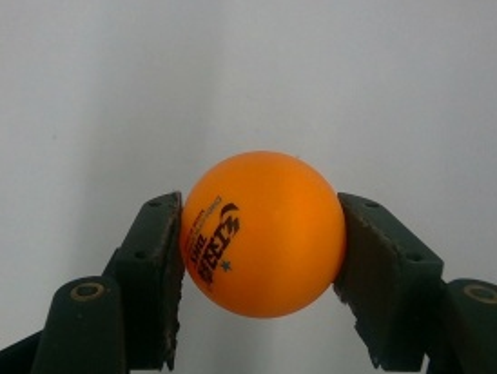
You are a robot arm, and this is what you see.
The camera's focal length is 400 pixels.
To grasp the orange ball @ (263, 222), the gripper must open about 3.5 cm.
